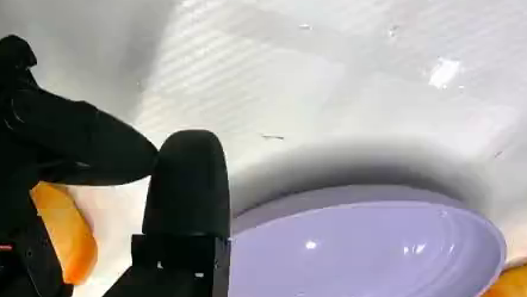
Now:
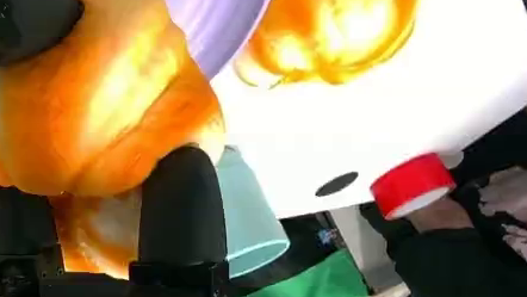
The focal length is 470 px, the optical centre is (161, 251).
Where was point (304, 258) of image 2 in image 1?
out of view
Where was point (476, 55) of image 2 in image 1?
out of view
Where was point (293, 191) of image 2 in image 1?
out of view
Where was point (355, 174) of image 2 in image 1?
out of view
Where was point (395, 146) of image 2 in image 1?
out of view
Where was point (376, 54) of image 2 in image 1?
out of view
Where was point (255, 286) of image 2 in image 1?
out of view
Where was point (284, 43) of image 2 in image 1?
out of view
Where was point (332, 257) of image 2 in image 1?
out of view
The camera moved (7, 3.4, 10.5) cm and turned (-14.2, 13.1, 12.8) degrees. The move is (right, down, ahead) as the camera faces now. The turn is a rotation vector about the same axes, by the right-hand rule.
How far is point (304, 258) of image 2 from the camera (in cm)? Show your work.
Same point in image 1: out of view, so can't triangulate
Depth by eye ≈ 105.0 cm
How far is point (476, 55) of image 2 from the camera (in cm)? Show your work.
Same point in image 1: out of view, so can't triangulate
Depth by eye ≈ 40.0 cm
